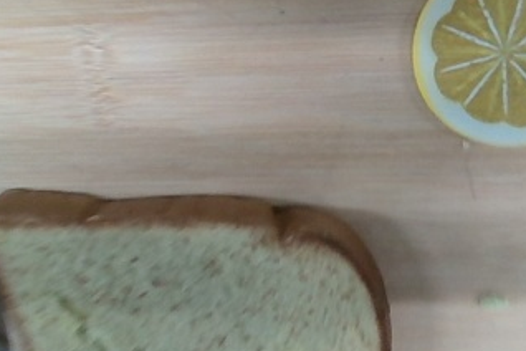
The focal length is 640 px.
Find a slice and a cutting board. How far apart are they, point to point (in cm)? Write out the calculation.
Slice: at (230, 315), depth ≈ 23.0 cm
Cutting board: at (253, 75), depth ≈ 20.9 cm
Difference in the image plane ≈ 8.4 cm
Depth difference = 23.0 - 20.9 = 2.1 cm
Total distance = √(difference in the image plane² + depth difference²) = √(8.4² + 2.1²) = 8.7 cm
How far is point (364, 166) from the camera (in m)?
0.218
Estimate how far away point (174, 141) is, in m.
0.223
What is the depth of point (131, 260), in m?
0.225
